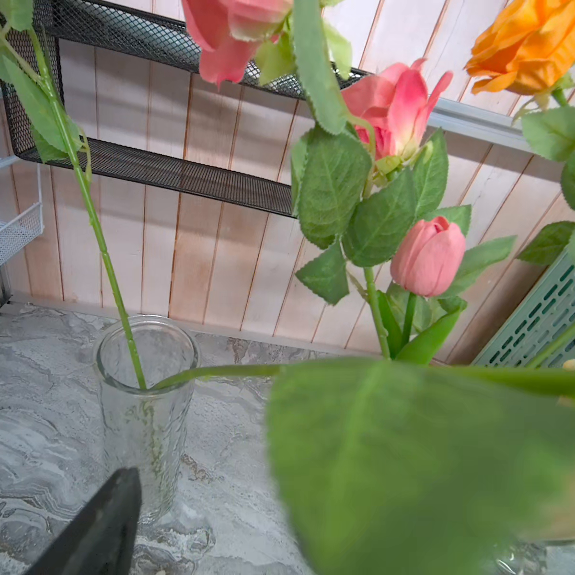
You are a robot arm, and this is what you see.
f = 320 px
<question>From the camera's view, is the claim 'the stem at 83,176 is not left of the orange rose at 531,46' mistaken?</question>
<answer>yes</answer>
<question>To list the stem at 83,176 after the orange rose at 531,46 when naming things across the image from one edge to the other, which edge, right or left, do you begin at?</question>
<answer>right</answer>
